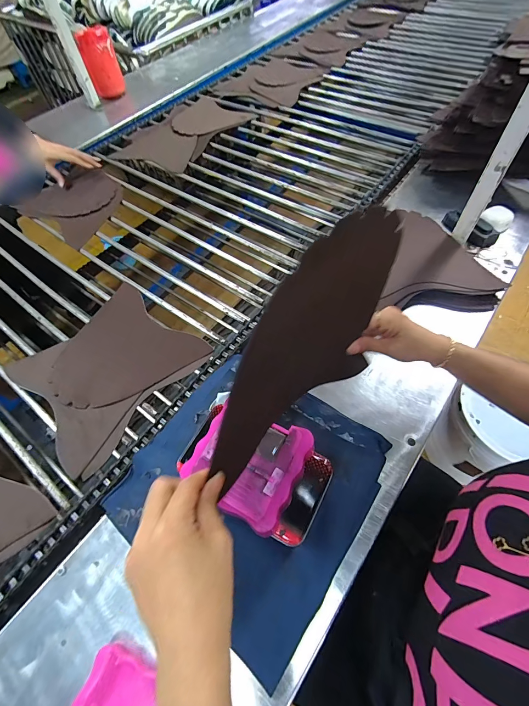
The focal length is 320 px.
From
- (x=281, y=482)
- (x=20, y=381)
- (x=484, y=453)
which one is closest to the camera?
(x=281, y=482)

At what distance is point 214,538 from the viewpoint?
0.761ft

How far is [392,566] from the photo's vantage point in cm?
41.9

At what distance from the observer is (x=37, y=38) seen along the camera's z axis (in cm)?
156.7

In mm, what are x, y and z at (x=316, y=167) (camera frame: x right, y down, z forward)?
(141, -504, 872)

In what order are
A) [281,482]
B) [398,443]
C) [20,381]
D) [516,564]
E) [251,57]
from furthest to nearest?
[251,57]
[20,381]
[398,443]
[281,482]
[516,564]

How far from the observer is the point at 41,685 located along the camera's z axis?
1.137ft

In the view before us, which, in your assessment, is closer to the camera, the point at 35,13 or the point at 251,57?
the point at 251,57

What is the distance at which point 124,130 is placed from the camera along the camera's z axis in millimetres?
1031

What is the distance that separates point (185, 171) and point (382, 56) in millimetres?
991

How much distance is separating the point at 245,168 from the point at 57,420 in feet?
2.513

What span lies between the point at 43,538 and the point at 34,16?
7.597 feet

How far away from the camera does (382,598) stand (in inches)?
15.74

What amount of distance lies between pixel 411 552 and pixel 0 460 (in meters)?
0.604

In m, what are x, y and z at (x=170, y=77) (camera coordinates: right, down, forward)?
(-0.384, -1.124, 1.308)

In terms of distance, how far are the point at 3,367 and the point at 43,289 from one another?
20.7 cm

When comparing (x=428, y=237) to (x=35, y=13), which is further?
(x=35, y=13)

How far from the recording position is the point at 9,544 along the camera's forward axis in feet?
1.431

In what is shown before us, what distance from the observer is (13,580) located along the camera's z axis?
16.46 inches

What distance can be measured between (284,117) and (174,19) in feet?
2.681

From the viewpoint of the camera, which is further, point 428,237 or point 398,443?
point 428,237

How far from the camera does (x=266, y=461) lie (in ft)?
1.065

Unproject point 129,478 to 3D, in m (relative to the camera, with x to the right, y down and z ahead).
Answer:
(-0.189, 0.175, 0.447)
